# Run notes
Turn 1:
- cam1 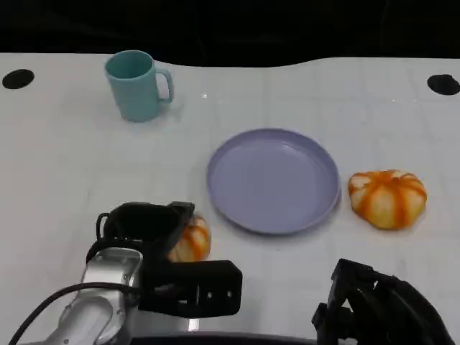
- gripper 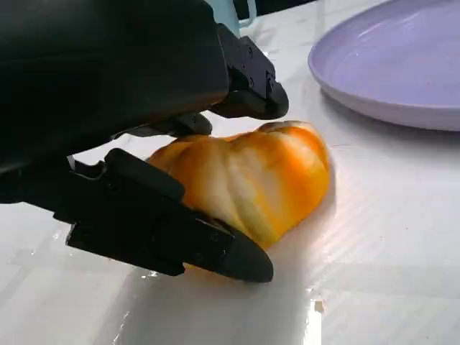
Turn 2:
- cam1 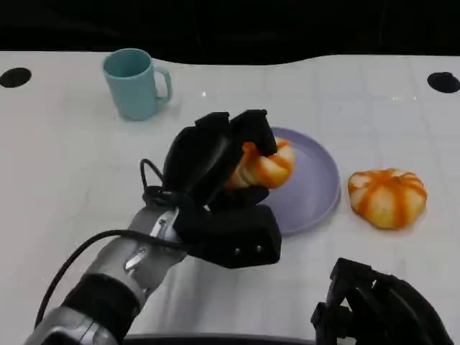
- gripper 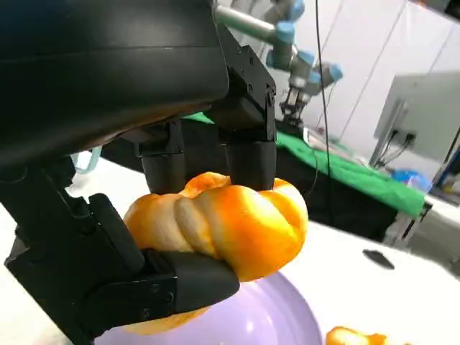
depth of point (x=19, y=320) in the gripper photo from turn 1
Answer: 0.157 m.
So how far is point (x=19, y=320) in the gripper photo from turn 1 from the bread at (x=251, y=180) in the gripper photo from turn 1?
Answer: 0.155 m.
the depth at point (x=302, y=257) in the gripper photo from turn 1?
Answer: 0.126 m.
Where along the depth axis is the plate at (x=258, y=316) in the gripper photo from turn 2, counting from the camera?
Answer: 0.261 m.
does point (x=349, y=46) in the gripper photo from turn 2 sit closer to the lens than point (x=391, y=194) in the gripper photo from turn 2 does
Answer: Nope.
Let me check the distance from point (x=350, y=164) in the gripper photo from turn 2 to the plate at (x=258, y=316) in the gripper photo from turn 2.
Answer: 0.729 m.
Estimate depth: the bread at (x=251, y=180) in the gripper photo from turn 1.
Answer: 0.120 m.
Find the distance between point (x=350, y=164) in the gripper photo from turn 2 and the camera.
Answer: 0.884 m.
